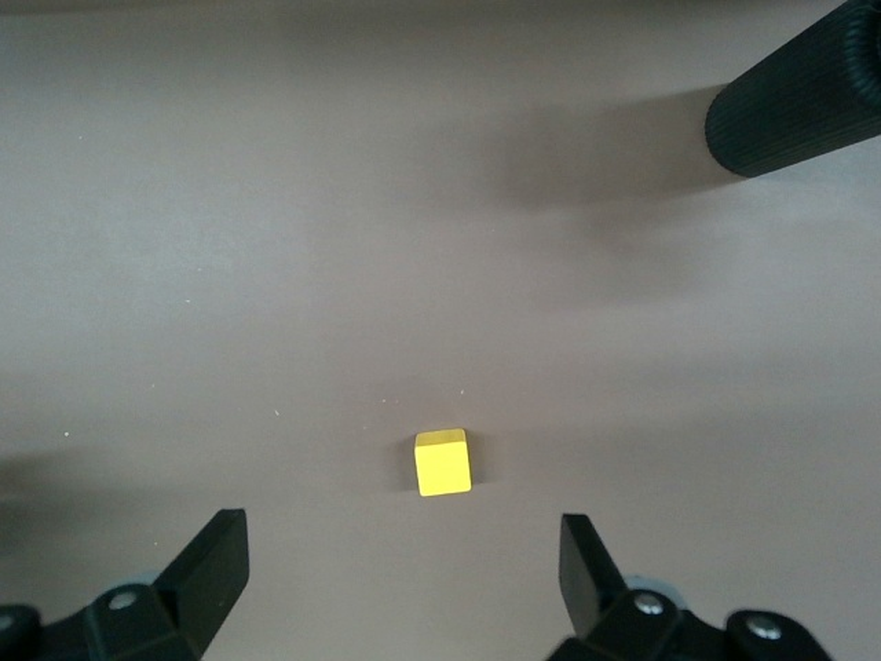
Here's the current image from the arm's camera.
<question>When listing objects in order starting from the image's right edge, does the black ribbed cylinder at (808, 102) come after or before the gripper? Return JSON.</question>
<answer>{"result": "before"}</answer>
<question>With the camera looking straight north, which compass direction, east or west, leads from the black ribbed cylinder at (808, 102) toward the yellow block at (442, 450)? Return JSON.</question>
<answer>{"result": "west"}</answer>
